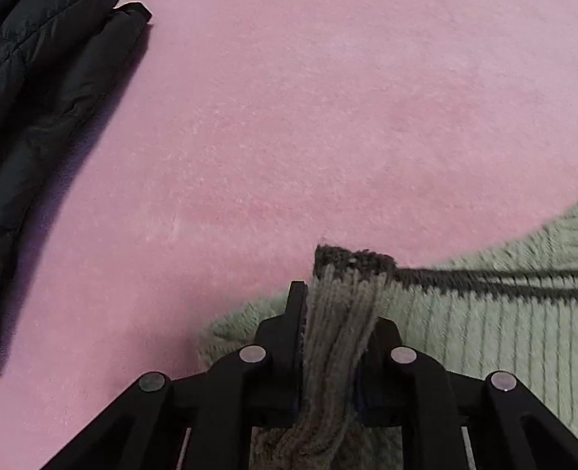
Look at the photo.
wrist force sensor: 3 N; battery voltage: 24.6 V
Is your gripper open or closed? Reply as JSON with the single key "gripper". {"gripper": "closed"}
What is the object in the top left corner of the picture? It's something black, padded and quilted, like part of a puffer jacket.
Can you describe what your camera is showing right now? My black gripper is pinching a fold of pale green-grey ribbed knit fabric with dark trim, over a soft pink surface, with something black and padded off to one side.
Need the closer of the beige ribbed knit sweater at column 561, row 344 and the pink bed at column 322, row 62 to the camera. The beige ribbed knit sweater.
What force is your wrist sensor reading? 3 N
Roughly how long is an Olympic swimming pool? 50 metres
